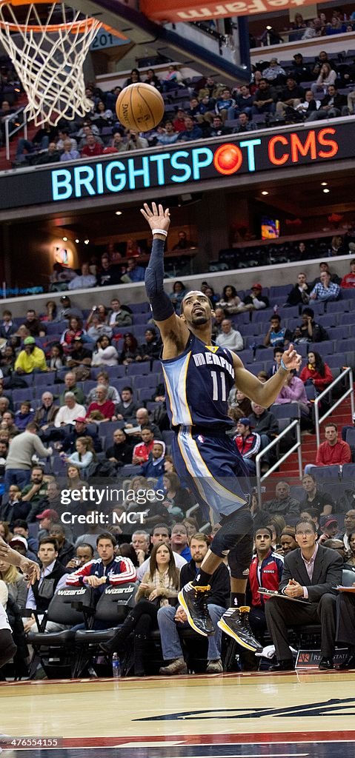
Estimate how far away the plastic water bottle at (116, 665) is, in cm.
1027.3
